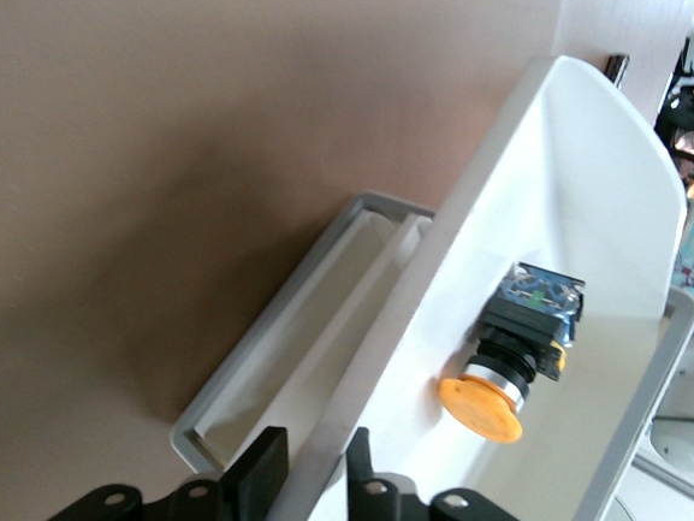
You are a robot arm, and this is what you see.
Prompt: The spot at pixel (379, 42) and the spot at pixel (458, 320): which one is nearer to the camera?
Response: the spot at pixel (458, 320)

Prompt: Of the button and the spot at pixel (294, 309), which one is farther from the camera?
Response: the spot at pixel (294, 309)

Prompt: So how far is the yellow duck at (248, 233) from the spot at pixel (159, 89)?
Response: I don't see a yellow duck.

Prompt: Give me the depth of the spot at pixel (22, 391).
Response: 28.8 cm

